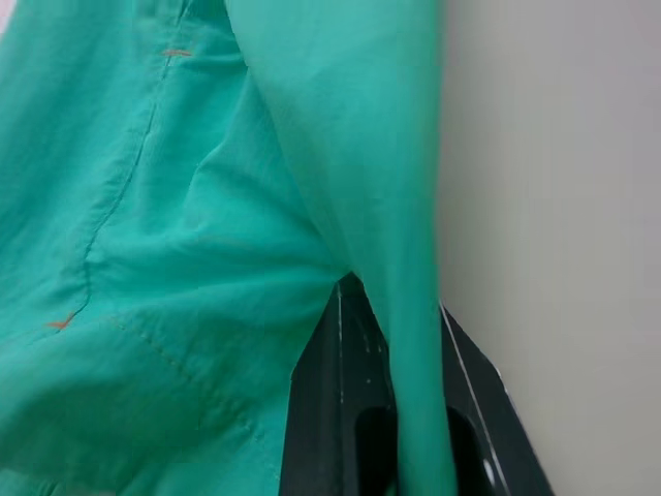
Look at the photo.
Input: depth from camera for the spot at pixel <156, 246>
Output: 9.8 cm.
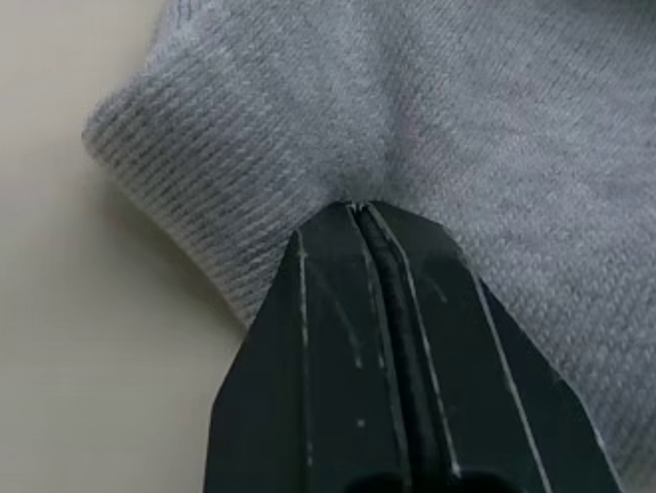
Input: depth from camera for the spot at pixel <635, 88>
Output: 11.7 cm.
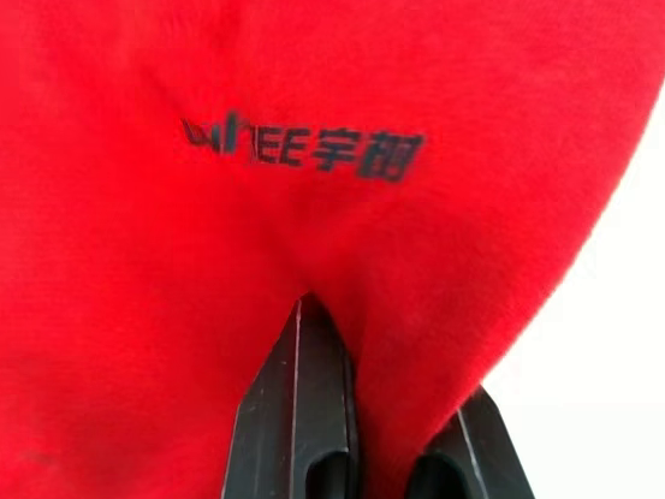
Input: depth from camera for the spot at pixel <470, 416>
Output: 6.0 cm.
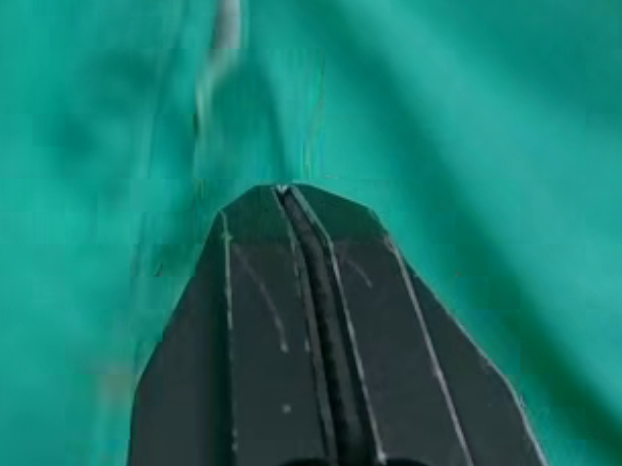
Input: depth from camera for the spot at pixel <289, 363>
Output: 6.5 cm.
